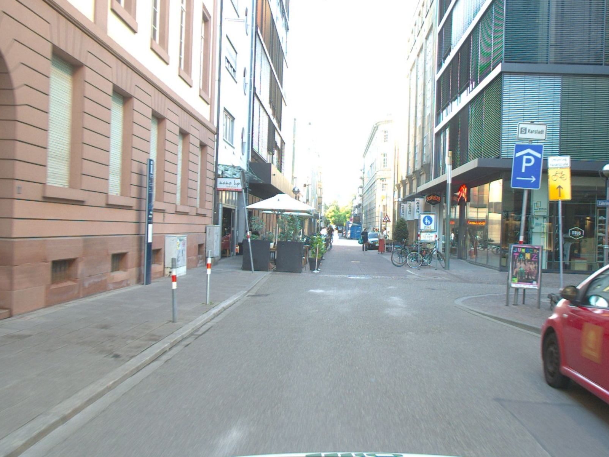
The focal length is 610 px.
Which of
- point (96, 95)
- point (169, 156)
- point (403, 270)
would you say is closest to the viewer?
point (96, 95)

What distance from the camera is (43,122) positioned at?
9.67m

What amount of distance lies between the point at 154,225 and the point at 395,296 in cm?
628

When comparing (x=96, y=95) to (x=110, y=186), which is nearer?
(x=96, y=95)

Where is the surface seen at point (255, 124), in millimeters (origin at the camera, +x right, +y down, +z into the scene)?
(-2617, -5318, 33133)

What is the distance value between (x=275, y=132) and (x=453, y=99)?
46.4 feet

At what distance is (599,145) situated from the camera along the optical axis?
23.7 m

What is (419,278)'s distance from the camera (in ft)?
64.7

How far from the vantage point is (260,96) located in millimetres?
33689

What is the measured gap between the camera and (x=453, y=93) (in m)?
34.6

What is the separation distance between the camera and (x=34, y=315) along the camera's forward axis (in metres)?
9.37

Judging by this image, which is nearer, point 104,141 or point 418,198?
point 104,141

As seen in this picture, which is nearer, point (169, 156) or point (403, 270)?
point (169, 156)

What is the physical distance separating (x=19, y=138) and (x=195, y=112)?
10.8 m

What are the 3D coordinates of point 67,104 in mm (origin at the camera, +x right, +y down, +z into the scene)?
(-4231, -2105, 11092)

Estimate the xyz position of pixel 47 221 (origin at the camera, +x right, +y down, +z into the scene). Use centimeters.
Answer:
(-412, -11, 997)

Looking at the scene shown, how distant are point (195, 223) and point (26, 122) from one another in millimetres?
11235

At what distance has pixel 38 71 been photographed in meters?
9.50

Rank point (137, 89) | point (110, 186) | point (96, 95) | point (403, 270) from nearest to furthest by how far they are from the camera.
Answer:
point (96, 95), point (110, 186), point (137, 89), point (403, 270)

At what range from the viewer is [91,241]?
38.2 feet

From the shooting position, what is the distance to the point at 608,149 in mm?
23633

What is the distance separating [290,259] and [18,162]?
12404mm

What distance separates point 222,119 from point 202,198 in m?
4.17
